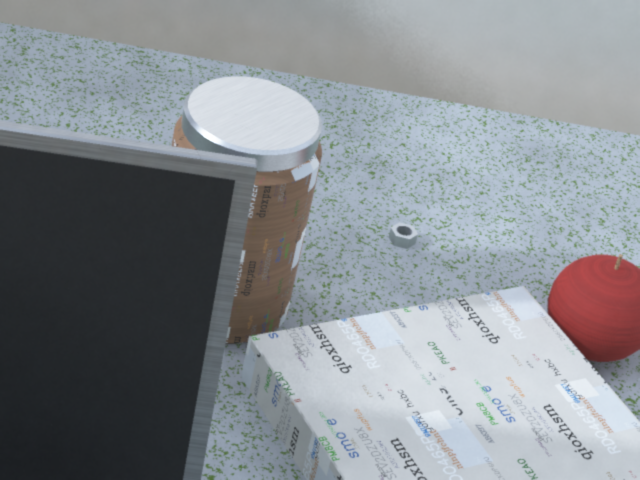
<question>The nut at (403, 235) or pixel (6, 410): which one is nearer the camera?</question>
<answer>pixel (6, 410)</answer>
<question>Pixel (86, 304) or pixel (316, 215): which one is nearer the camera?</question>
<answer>pixel (86, 304)</answer>
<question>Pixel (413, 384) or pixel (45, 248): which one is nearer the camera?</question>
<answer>pixel (45, 248)</answer>
